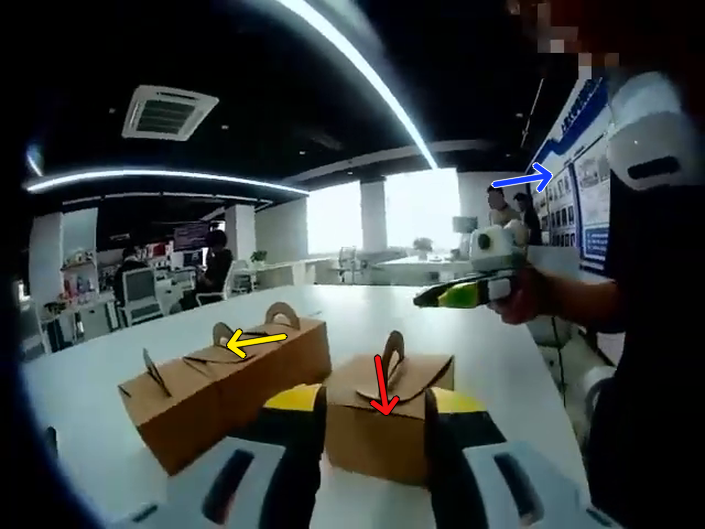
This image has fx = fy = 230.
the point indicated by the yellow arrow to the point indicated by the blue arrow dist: 150.9 inches.
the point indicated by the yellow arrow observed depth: 9.2 inches.
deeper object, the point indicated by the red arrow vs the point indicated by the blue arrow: The point indicated by the blue arrow.
